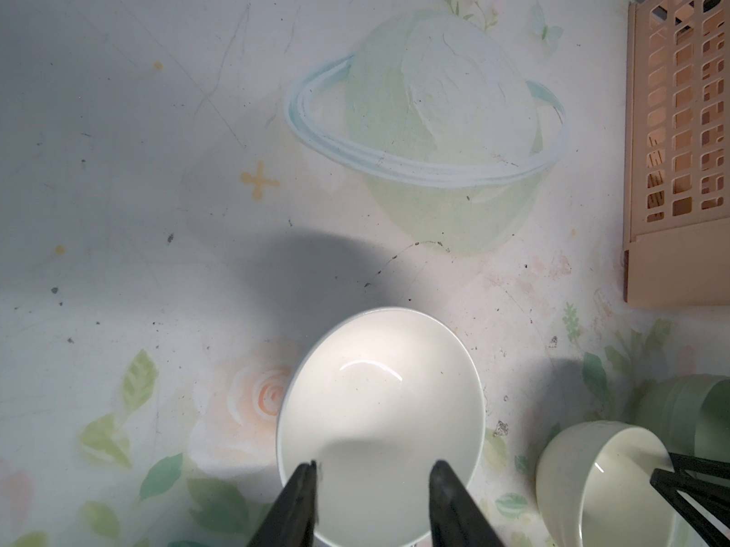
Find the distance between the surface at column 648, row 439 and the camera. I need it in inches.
8.9
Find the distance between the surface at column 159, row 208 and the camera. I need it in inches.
7.4
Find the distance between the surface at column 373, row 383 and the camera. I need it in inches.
8.4
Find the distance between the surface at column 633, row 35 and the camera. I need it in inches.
13.8
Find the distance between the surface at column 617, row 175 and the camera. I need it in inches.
13.1
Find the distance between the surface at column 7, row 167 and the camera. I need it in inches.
6.6
